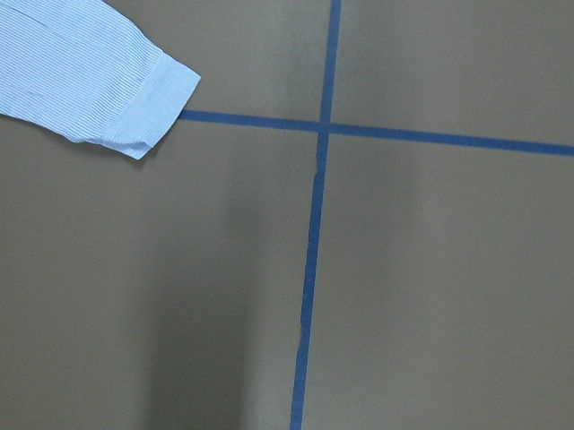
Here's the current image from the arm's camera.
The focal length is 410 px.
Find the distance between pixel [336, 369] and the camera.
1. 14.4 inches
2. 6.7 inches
1
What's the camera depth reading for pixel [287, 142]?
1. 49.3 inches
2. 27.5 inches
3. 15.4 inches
3
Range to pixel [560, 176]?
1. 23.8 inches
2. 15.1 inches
2
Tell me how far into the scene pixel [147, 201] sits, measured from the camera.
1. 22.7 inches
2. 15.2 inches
2
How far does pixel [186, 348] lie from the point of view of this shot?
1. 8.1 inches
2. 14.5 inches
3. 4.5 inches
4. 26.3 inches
2
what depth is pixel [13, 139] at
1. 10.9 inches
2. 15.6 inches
2
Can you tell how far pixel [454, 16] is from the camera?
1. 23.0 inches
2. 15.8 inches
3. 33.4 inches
2
